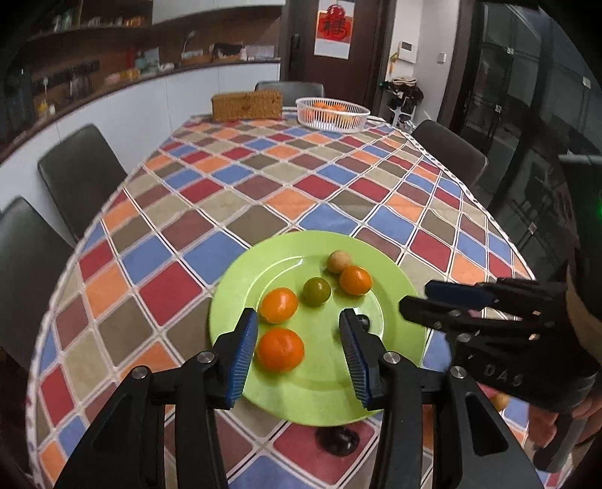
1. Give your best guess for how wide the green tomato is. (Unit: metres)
About 0.03 m
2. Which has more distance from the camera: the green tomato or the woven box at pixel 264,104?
The woven box
